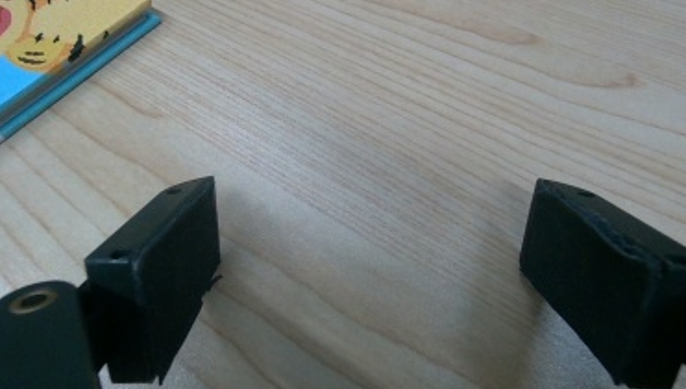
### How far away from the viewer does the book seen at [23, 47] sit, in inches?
Approximately 4.7 inches.

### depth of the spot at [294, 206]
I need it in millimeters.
Approximately 108 millimeters.

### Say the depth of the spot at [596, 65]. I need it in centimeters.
Approximately 13.3 centimeters.

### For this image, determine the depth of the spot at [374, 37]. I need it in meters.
Approximately 0.137 meters.

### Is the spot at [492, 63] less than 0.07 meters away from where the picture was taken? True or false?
False.

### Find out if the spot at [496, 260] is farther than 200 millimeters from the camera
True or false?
False.

